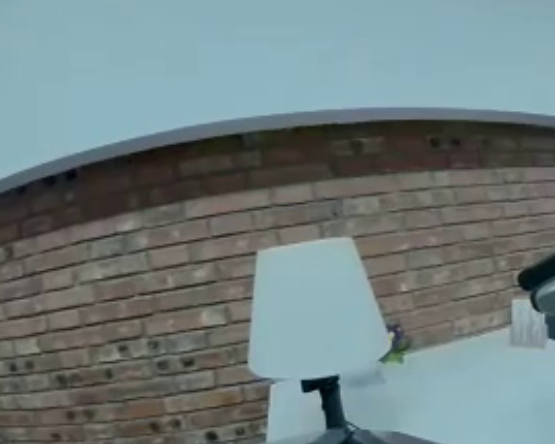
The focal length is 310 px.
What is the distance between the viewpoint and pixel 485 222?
0.838 meters

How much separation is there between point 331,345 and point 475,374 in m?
0.485

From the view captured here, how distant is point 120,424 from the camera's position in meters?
0.782

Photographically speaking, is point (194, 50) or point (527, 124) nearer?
point (194, 50)

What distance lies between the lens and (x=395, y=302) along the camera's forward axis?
2.670 feet

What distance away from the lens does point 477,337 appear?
77.5 centimetres

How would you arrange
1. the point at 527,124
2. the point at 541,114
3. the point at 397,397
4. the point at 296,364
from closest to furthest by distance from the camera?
the point at 296,364
the point at 397,397
the point at 541,114
the point at 527,124

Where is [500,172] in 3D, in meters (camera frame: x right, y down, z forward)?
(0.705, -0.187, 0.857)

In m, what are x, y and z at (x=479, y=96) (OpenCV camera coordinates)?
(0.539, -0.373, 0.742)

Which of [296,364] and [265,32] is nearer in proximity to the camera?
[296,364]

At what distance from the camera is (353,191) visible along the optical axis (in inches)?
33.59

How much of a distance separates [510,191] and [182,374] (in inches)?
45.57

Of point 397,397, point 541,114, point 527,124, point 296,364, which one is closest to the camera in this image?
point 296,364

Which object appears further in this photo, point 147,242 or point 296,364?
point 147,242

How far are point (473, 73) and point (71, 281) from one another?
4.170 feet

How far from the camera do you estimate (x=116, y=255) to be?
0.841 m

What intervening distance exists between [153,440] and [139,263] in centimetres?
52.4

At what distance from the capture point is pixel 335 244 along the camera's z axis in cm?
42.1

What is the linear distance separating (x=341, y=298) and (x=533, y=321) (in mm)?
644

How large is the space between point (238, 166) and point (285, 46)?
328 mm

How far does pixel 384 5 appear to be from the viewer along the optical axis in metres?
0.764

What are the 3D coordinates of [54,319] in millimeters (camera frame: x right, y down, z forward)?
(-667, 256, 822)

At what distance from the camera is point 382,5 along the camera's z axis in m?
0.764
